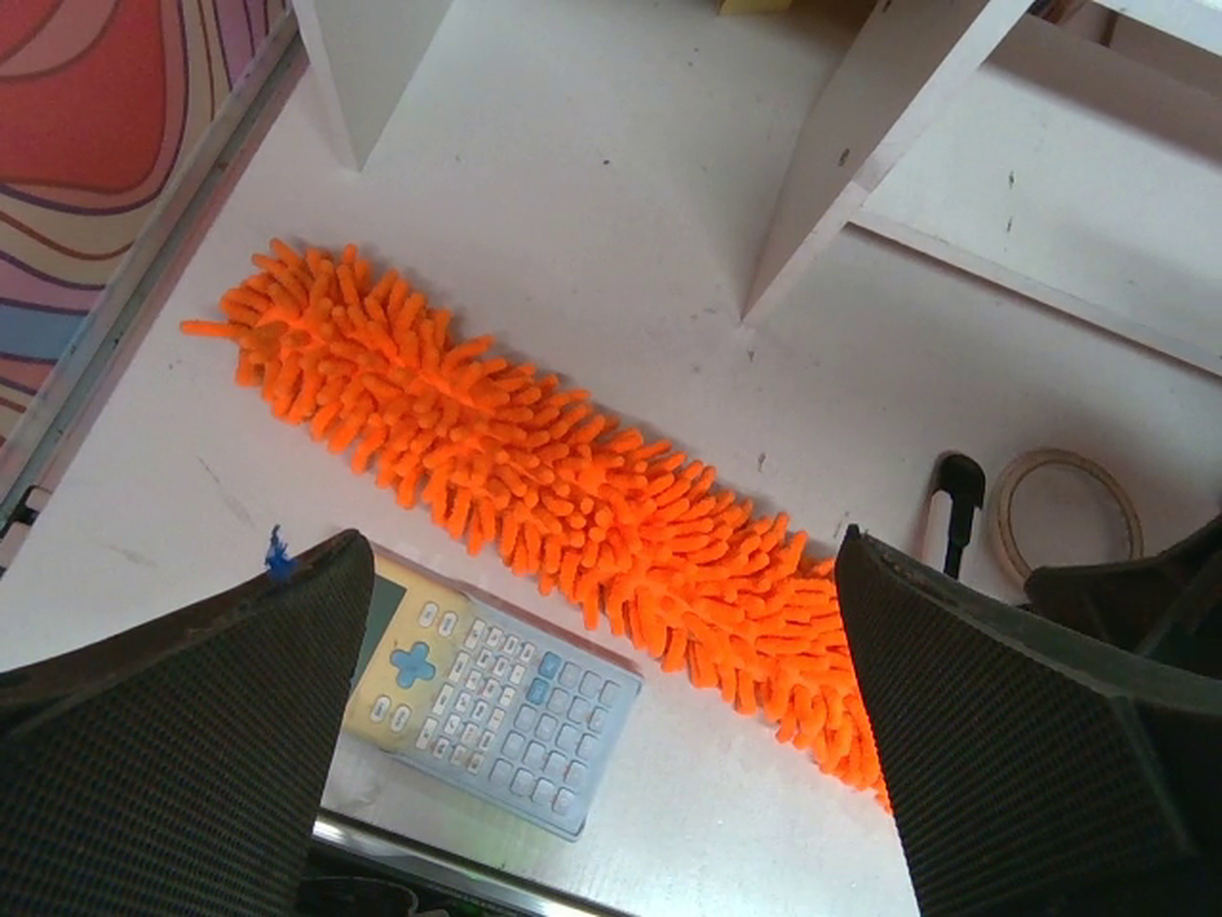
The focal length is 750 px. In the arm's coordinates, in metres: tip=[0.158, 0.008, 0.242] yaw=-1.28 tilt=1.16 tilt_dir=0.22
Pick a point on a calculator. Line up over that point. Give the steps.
Calculator: pixel (482, 698)
Spot straight below the gripper: (528, 620)
Offset right in the image ≈ -0.020 m
Offset up in the image ≈ -0.036 m
Image right, in the arm's axes = (cos(yaw), sin(yaw)) = (cos(-1.28), sin(-1.28)) = (0.287, -0.958)
Image up, in the arm's axes = (-sin(yaw), cos(yaw)) = (0.958, 0.287)
Move = offset right * image right + offset up * image up = -0.020 * (0.287, -0.958) + (-0.036) * (0.958, 0.287) = (-0.040, 0.009) m
Target = tip + move = (0.158, 0.008) + (-0.040, 0.009) = (0.118, 0.017) m
Distance to move = sqrt((-0.040)^2 + 0.009^2) = 0.041 m
Lined up before the move (within 0.02 m)? 0.041 >= 0.02, so no
